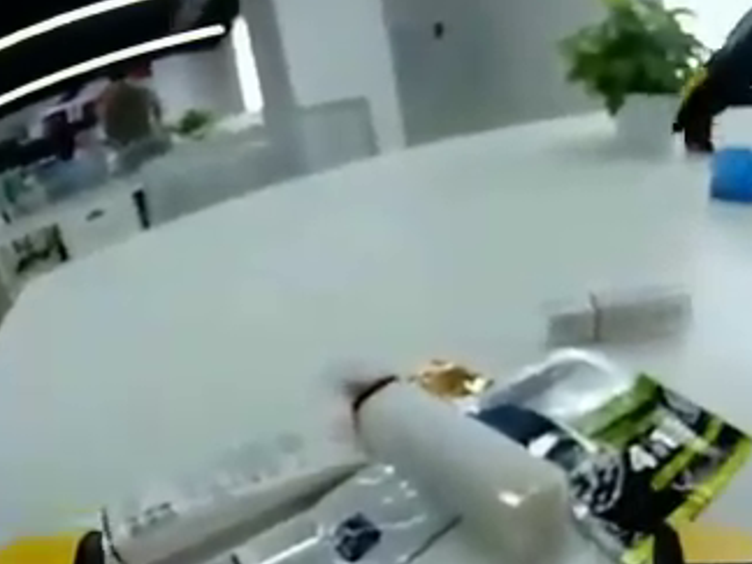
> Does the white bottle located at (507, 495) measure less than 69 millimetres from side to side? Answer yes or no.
yes
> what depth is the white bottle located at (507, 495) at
Approximately 20.0 centimetres.
